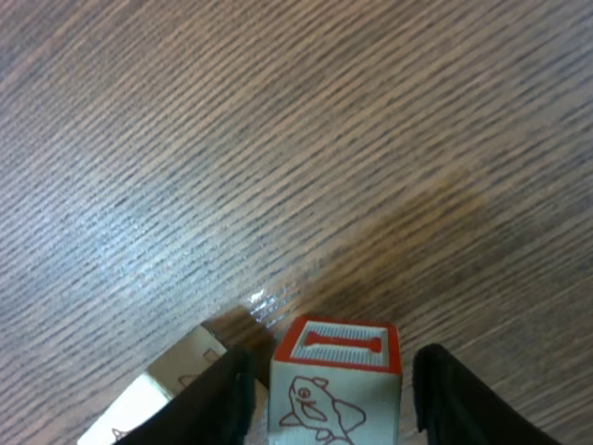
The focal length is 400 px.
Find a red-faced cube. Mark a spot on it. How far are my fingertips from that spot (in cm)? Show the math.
Where the fingertips would meet: pixel (336, 365), depth: about 9.5 cm
Red-faced cube: pixel (335, 364), depth: about 8.9 cm
Forward = object depth - fingertip depth = 8.9 - 9.5 = -0.6 cm
Right of the fingertips: about 0.0 cm
Down from the fingertips: about -0.3 cm
Straight-line distance = sqrt(forward^2 + right^2 + down^2) = sqrt((-0.6)^2 + 0.0^2 + (-0.3)^2) = 0.7 cm
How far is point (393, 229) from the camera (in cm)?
11.3
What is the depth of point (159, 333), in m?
0.125
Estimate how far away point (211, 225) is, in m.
0.119
